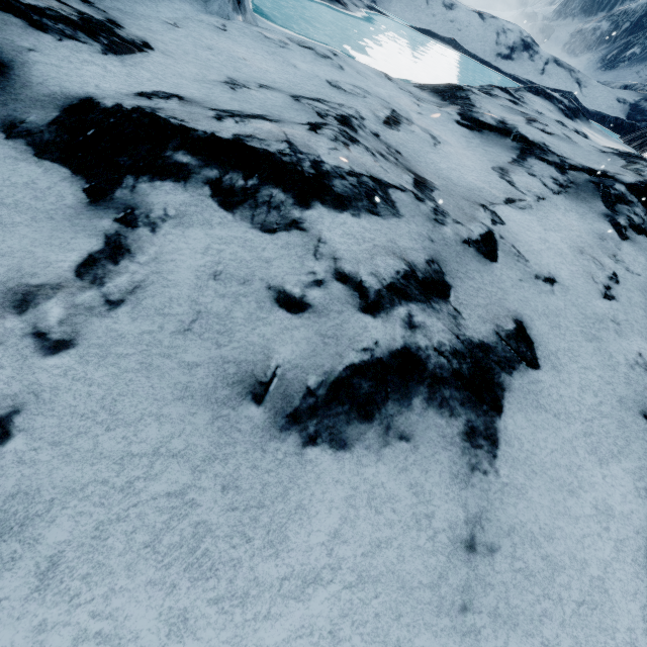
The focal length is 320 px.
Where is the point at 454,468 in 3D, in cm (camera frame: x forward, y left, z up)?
(213, -86, -96)

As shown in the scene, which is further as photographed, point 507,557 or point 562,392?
point 562,392

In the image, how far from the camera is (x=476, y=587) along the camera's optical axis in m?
1.78

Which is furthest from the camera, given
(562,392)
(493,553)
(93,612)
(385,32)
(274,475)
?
(385,32)

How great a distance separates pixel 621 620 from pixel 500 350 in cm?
185

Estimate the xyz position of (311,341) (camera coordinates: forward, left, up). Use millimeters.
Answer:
(2189, 79, -120)

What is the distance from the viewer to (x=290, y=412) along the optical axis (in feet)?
6.27

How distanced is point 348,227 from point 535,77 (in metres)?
38.8

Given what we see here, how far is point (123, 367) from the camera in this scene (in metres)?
1.73

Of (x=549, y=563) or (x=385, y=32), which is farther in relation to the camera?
(x=385, y=32)

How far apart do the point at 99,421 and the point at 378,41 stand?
22.1 m

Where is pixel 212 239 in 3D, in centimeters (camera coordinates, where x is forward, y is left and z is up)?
(239, 82, 62)

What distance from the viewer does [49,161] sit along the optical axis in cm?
247

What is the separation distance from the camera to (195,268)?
2.20 m

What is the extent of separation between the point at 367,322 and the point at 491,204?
13.1 ft

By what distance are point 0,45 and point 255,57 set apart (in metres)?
4.19

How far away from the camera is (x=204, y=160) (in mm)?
2758

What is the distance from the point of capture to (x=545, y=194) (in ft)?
20.6

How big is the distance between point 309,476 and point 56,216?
2.39 m

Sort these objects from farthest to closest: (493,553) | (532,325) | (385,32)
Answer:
1. (385,32)
2. (532,325)
3. (493,553)

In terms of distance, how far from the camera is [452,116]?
8023mm

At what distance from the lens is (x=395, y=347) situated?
2.41 meters
